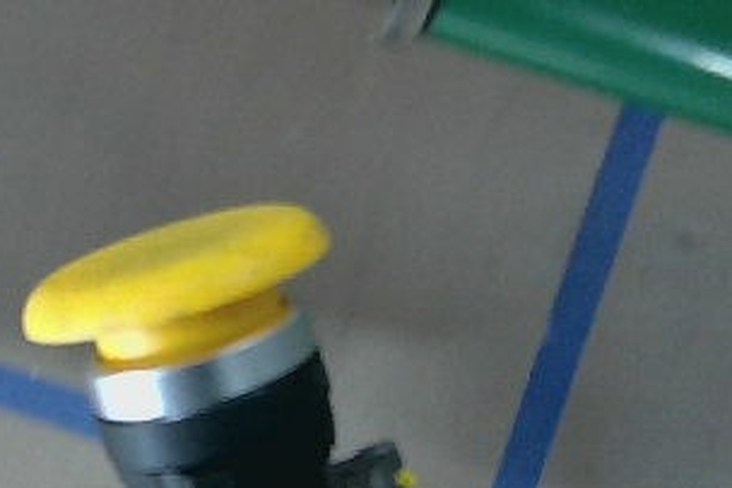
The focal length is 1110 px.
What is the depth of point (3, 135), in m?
0.27
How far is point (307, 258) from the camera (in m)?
0.14
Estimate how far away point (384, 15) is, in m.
0.26
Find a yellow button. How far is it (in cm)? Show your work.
Pixel: (181, 289)
Opposite edges: (35, 341), (328, 243)
Size in pixels = √((328 − 35)² + (341 − 243)²) = 309 px
Actual size ≈ 4.0 cm
Distance from the camera = focal length × actual size ÷ size in pixels = 1110 × 4.0 ÷ 309 = 14.4 cm
